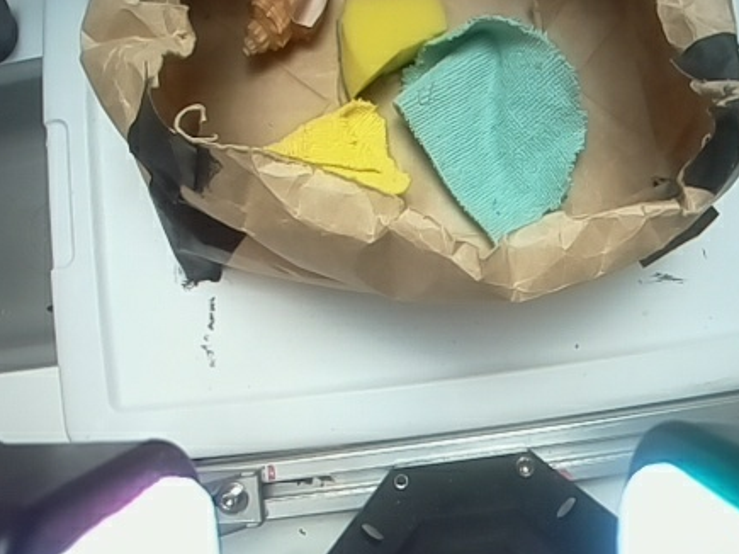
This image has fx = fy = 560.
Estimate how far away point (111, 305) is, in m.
0.293
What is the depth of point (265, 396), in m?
0.287
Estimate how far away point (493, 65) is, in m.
0.282
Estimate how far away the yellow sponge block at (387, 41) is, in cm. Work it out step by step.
Actual size ≈ 4.5 cm
Edge pixels: (340, 43), (427, 41)
Size in pixels = √((427 − 340)² + (43 − 41)²) = 87 px
Distance from the camera = focal length × actual size / size in pixels = 560 × 4.5 / 87 = 29.0 cm
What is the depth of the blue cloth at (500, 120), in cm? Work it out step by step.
Actual size ≈ 8.4 cm
Edge pixels: (432, 163), (575, 74)
Size in pixels = √((575 − 432)² + (163 − 74)²) = 168 px
Distance from the camera = focal length × actual size / size in pixels = 560 × 8.4 / 168 = 28.0 cm
